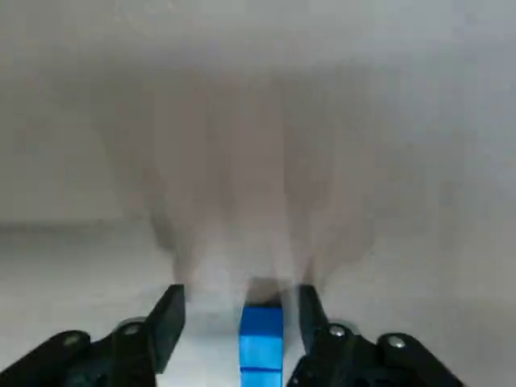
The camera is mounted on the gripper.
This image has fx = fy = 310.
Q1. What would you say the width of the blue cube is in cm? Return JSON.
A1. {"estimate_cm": 1.9}

